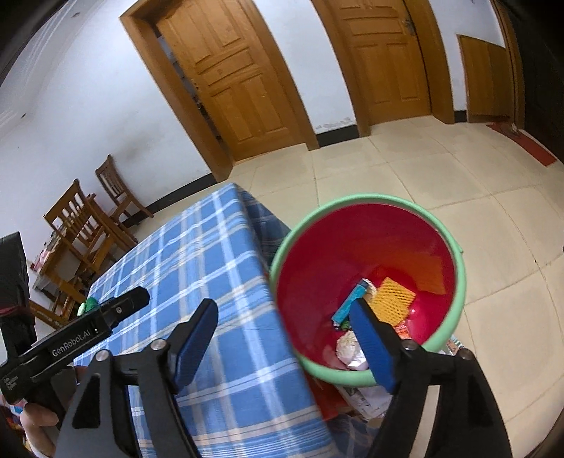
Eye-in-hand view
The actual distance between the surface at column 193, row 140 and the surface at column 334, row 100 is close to 123 cm.
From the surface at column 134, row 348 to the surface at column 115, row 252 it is 246 cm.
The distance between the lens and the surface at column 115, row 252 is 199 cm.
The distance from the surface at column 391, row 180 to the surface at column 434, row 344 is 118 cm.
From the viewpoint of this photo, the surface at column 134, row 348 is 25 cm away.
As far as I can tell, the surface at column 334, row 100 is 135 cm from the camera.
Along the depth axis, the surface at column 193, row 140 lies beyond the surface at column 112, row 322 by 152 cm.
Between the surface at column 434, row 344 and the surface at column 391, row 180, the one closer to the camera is the surface at column 434, row 344.
